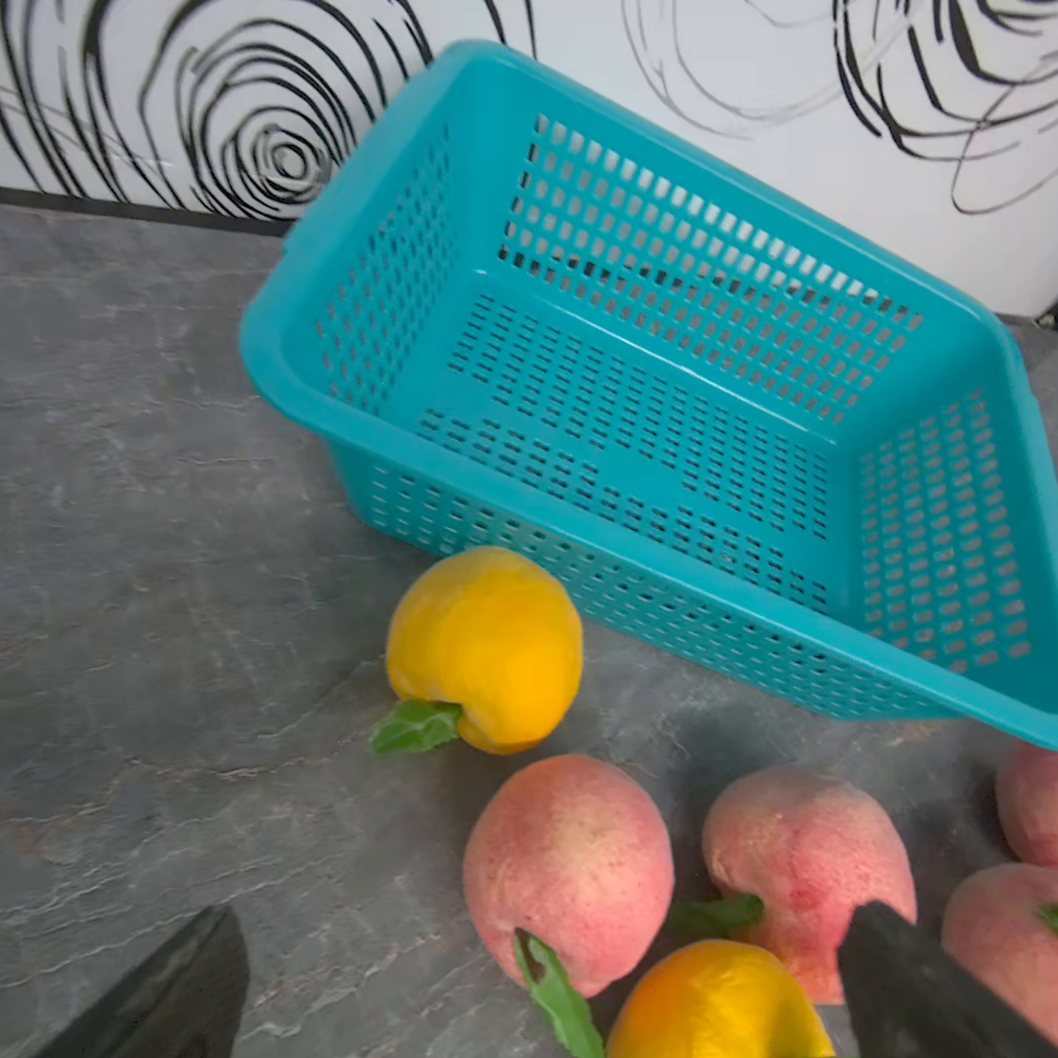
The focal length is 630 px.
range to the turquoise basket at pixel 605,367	40 cm
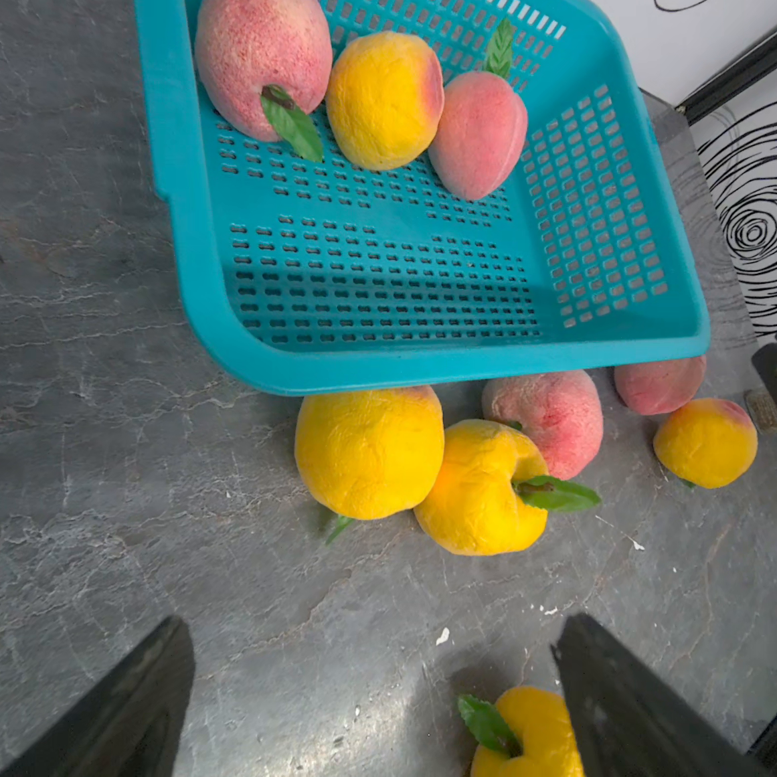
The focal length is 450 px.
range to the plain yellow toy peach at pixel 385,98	26 cm
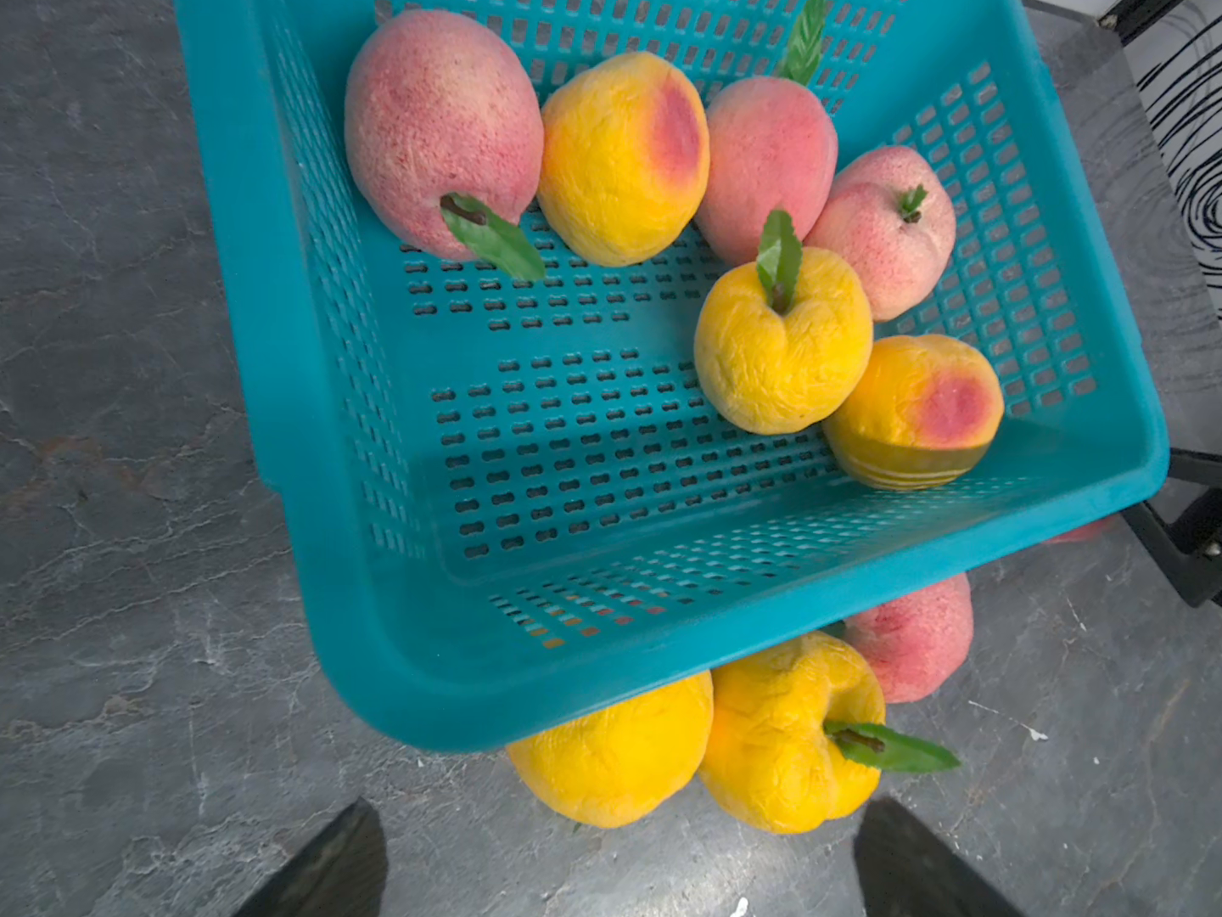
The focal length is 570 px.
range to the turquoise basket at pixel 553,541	25 cm
